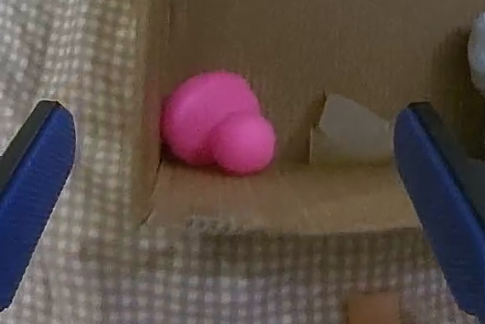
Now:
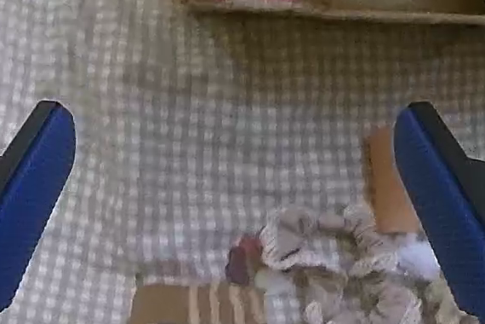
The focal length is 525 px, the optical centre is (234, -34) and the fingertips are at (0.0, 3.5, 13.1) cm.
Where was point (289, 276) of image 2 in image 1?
out of view
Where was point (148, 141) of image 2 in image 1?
[111, 314]
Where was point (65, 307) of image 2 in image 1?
out of view
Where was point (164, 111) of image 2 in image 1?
[126, 283]
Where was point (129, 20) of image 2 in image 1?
[86, 179]
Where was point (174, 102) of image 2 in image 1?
[137, 275]
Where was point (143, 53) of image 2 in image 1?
[101, 222]
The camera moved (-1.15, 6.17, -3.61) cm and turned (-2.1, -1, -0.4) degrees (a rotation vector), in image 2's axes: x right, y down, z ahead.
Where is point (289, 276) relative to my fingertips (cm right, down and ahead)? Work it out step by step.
In image 1: out of view, so can't triangulate
Estimated depth ≈ 21.0 cm
Right of the camera ≈ 2.5 cm
Down from the camera ≈ 14.2 cm
Offset = (right, down, depth) − fingertips = (2.5, 14.2, 21.0) − (0.0, 3.5, 13.1) = (2.5, 10.7, 7.9) cm
Between the fingers? no
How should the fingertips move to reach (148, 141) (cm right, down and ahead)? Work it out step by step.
In image 1: (111, 314)
Lens distortion: too large to triangulate
Estimated depth ≈ 22.8 cm
Right of the camera ≈ -3.9 cm
Down from the camera ≈ 8.0 cm
Offset = (right, down, depth) − fingertips = (-3.9, 8.0, 22.8) − (0.0, 3.5, 13.1) = (-3.9, 4.5, 9.7) cm
Between the fingers? no
